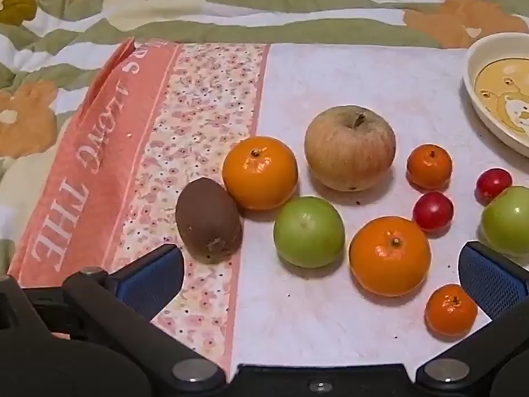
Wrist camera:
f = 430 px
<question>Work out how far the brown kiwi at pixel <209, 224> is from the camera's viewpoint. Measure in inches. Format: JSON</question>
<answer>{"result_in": 11.9}</answer>
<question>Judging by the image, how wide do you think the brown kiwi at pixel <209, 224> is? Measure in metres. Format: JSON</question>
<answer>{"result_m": 0.048}</answer>
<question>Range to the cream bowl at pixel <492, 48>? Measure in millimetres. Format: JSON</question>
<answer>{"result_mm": 454}</answer>
